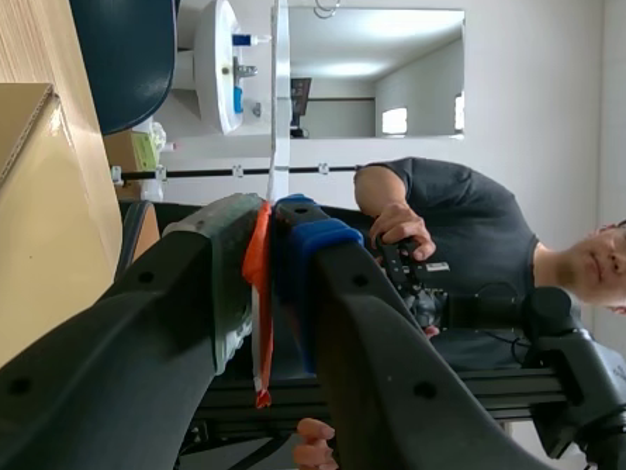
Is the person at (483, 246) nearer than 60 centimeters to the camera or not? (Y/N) N
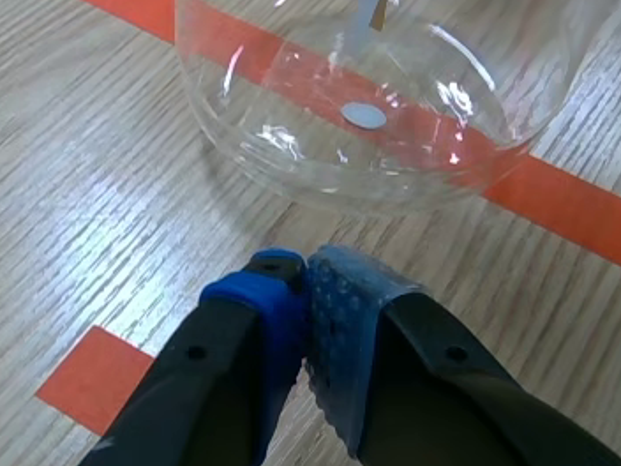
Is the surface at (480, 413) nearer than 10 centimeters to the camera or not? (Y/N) Y
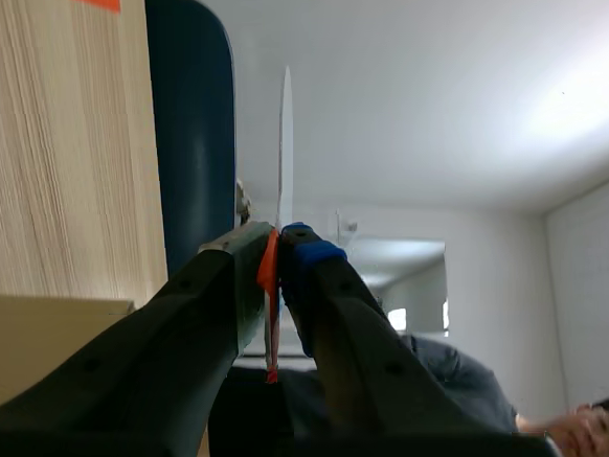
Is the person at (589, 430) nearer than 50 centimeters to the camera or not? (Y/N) N
